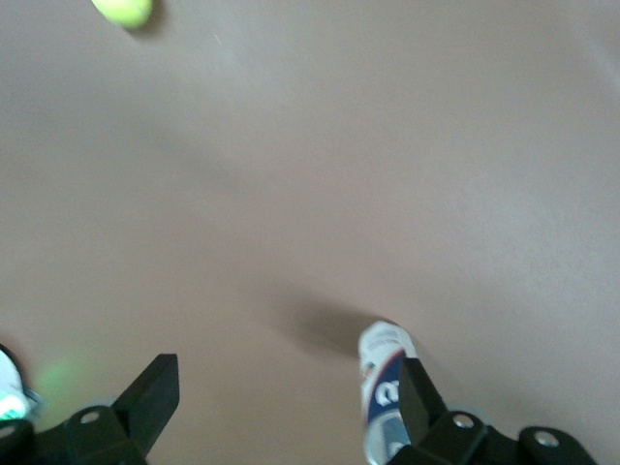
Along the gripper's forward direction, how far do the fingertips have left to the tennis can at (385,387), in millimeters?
209 mm.
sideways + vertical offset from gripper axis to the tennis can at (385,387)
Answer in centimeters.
Right: 8.4 cm, down: 11.1 cm.
